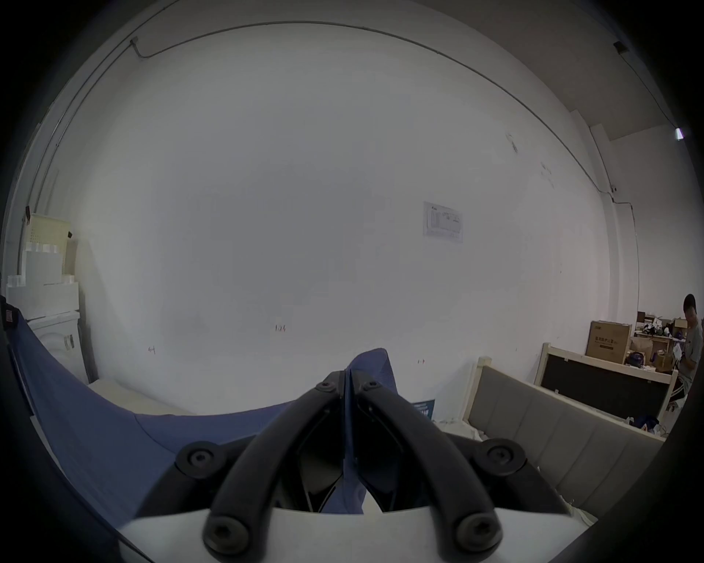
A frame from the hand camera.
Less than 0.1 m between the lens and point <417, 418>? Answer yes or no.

yes

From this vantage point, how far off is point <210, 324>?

69.2 cm

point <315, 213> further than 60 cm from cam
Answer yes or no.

yes

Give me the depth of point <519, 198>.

102.7 cm

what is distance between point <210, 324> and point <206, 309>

6.1 cm

